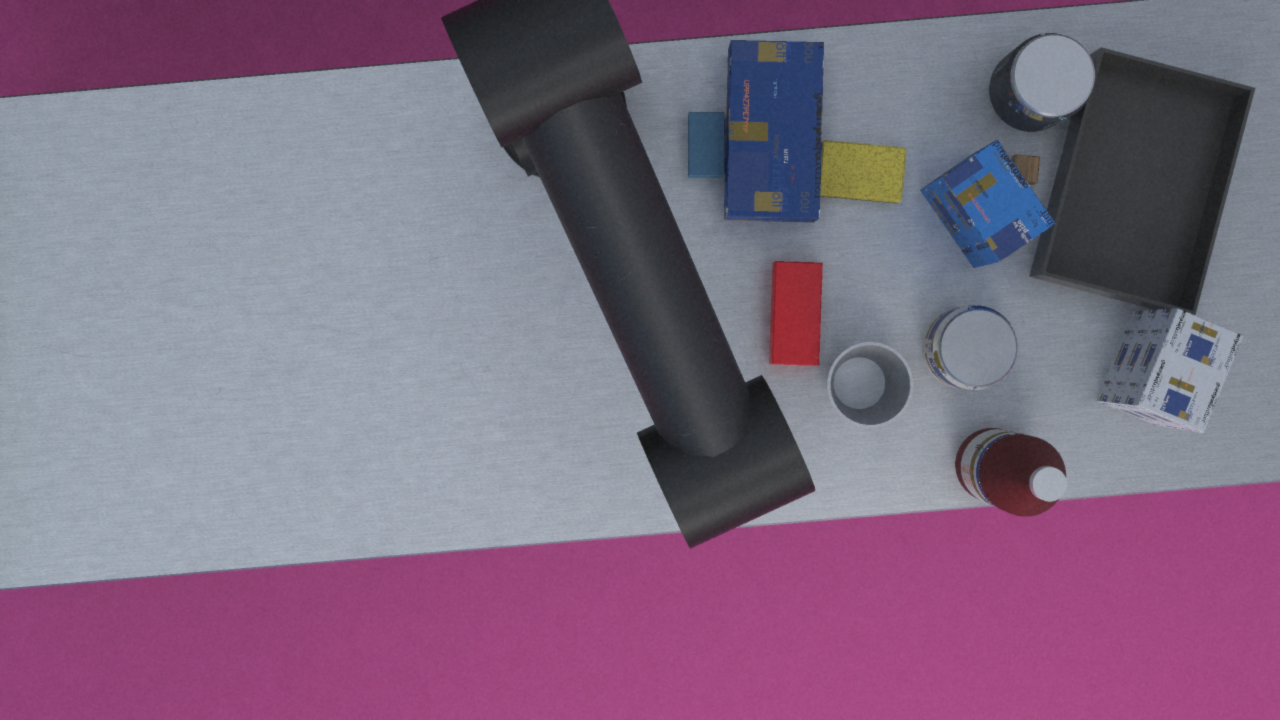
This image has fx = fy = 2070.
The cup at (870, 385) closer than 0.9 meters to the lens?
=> No
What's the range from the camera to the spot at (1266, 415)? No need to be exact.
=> 2.1 meters
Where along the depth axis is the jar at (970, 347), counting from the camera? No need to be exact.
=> 2.0 meters
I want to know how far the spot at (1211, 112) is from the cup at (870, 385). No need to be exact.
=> 0.4 meters
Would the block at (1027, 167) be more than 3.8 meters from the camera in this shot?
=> No
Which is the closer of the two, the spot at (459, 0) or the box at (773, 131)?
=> The box at (773, 131)
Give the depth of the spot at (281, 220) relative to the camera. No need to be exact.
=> 2.1 meters
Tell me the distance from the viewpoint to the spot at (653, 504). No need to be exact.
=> 2.1 meters
